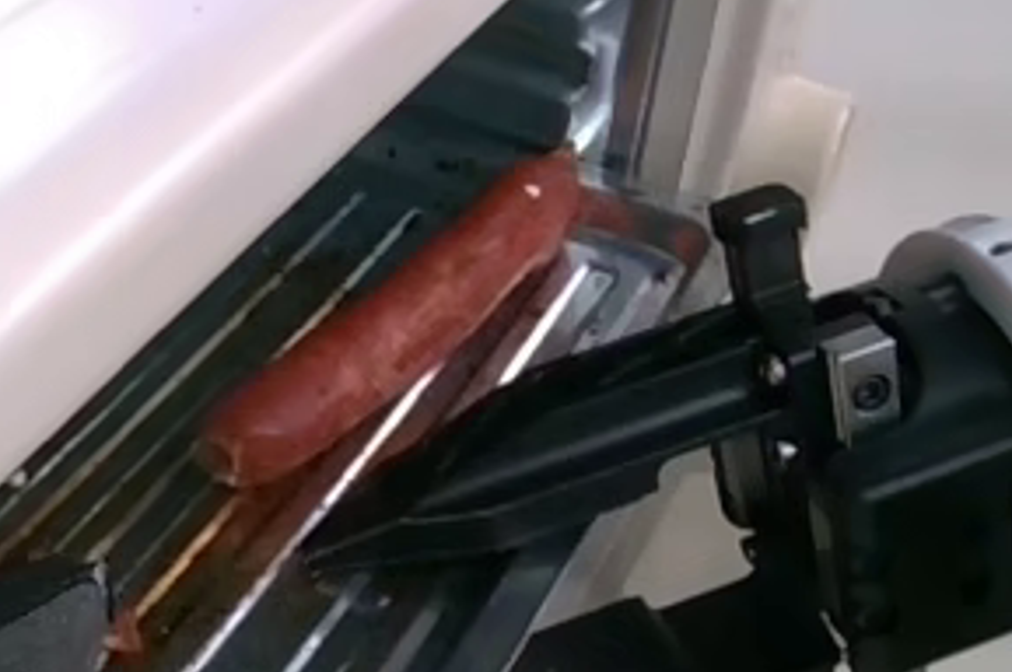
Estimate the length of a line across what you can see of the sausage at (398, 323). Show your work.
Real size ≈ 1.6 cm
Edge pixels: (373, 292), (432, 366)
Apparent size = √((432 - 373)² + (366 - 292)²) = 95 px
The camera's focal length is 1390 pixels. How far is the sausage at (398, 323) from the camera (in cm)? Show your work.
Distance from the camera = focal length × real size / apparent size = 1390 × 1.6 / 95 = 23.4 cm
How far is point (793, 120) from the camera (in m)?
0.29
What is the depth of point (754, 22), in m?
0.26
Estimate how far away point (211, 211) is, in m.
0.10
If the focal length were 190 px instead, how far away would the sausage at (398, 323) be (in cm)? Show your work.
Distance from the camera = focal length × real size / apparent size = 190 × 1.6 / 95 = 3.2 cm
